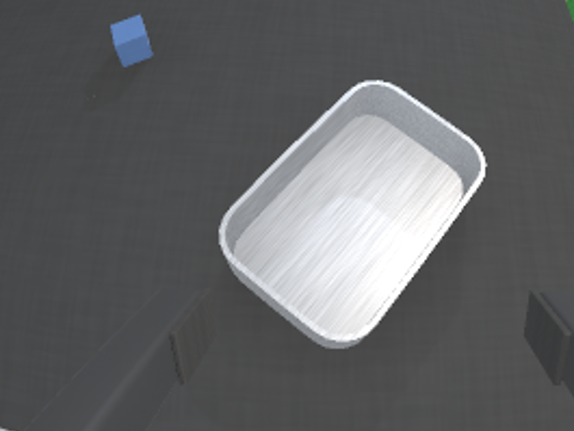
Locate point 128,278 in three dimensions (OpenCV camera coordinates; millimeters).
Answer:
(-116, 45, 327)

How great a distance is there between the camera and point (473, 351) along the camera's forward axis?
300 mm

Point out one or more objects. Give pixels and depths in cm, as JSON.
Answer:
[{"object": "tray", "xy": [351, 213], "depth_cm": 33.9}, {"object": "cube", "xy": [131, 40], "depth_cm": 37.5}]

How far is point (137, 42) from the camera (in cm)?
38.1

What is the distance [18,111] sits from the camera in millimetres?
387

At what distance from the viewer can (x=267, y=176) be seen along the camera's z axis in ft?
1.00

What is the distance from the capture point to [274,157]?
0.36m

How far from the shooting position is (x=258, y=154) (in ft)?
1.19

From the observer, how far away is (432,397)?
290mm

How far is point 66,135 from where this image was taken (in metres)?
0.38

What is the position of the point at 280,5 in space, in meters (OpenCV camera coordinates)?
(-0.013, -0.203, 0.426)
